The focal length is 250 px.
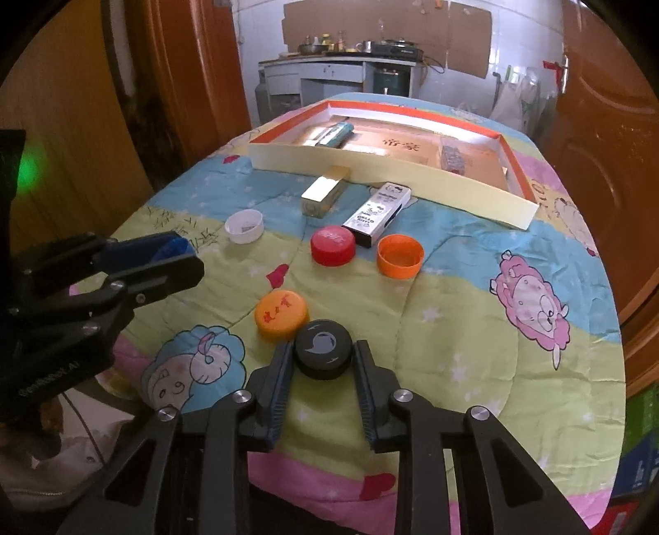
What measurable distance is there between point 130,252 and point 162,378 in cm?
7.7

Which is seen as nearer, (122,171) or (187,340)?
(187,340)

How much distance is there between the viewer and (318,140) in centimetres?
29.8

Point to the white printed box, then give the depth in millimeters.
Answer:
(378,214), 182 millimeters

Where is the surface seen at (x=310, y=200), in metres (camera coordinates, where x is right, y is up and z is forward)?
(-0.012, 0.064, 0.192)

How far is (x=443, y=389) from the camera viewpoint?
0.364 ft

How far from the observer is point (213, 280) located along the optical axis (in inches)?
6.52

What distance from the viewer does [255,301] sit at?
153 mm

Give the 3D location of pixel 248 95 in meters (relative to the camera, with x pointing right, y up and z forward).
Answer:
(-0.841, 2.060, 2.162)

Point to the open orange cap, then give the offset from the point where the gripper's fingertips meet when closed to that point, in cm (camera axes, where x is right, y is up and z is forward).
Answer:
(400, 256), offset (4.9, 5.3, 3.3)

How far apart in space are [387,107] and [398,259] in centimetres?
32.4

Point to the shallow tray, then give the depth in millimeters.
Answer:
[391,175], 208 millimeters

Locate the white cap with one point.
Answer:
[244, 226]

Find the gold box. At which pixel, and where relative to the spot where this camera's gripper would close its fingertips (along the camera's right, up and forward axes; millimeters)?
[325, 190], offset (0, 110, 68)

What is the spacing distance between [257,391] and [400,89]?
6.316 ft

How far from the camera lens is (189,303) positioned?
15.4cm

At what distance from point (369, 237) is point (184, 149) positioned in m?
0.304

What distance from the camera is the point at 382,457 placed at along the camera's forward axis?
3.69 inches

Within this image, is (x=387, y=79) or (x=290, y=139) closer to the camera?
(x=290, y=139)

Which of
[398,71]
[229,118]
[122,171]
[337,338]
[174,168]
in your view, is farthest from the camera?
[398,71]

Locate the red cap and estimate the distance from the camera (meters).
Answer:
(333,245), 0.162 meters

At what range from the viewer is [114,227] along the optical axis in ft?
0.772

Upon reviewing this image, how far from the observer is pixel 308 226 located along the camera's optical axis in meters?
0.195
